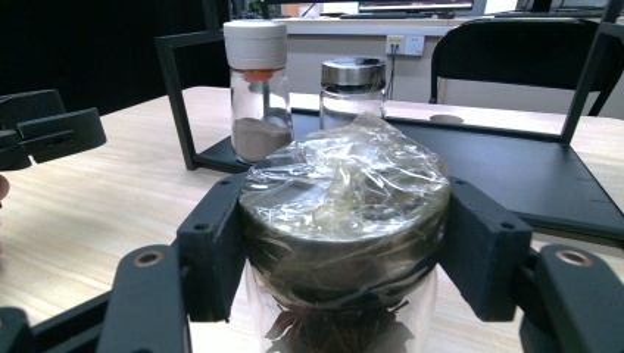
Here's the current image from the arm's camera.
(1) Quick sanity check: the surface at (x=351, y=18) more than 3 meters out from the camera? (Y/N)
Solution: N
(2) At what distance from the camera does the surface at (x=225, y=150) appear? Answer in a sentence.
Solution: That's 0.39 meters.
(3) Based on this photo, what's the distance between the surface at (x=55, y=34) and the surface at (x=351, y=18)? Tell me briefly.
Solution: About 1.39 meters apart.
